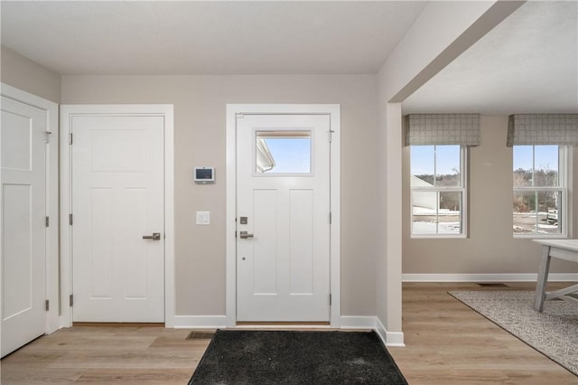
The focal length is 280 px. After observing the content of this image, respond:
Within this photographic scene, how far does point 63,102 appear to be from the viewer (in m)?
2.79

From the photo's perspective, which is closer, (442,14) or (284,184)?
(442,14)

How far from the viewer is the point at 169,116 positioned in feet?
9.16

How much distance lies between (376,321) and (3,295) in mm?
3187

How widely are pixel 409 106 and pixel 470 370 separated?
3037 millimetres

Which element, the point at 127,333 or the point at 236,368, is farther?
the point at 127,333

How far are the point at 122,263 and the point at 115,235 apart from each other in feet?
0.93

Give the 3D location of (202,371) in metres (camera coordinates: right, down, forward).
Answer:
(-0.64, 1.32, 2.09)

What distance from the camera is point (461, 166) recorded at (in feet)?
14.4

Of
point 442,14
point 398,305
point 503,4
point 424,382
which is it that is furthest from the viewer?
point 398,305

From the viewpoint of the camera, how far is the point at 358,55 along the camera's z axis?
7.88 ft

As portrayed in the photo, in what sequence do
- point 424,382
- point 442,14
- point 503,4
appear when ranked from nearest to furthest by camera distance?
point 503,4, point 442,14, point 424,382

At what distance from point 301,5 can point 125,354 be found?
9.54 feet

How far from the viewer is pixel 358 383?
1.97 m

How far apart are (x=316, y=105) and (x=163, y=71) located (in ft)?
4.94

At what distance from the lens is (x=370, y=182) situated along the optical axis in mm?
2805

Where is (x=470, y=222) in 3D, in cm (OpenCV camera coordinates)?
(274, 46, 430)

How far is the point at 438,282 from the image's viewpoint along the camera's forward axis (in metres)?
4.25

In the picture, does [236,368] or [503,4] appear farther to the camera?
[236,368]

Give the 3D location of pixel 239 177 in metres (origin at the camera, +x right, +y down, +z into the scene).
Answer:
(-0.49, -0.15, 2.81)

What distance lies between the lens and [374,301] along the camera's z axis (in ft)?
9.20

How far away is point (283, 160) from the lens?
2824 mm

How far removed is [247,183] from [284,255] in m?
0.81
